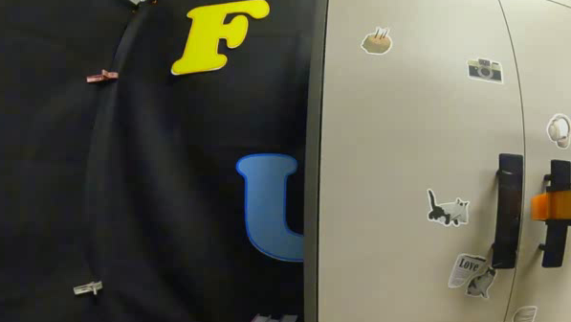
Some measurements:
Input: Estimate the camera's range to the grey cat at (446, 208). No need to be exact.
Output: Around 12 in
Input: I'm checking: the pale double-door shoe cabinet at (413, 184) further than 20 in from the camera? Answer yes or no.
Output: No
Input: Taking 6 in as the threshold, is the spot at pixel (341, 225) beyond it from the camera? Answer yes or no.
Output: Yes
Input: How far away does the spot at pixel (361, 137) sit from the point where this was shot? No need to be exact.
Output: Around 14 in
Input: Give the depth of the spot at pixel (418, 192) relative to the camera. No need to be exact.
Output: Around 13 in
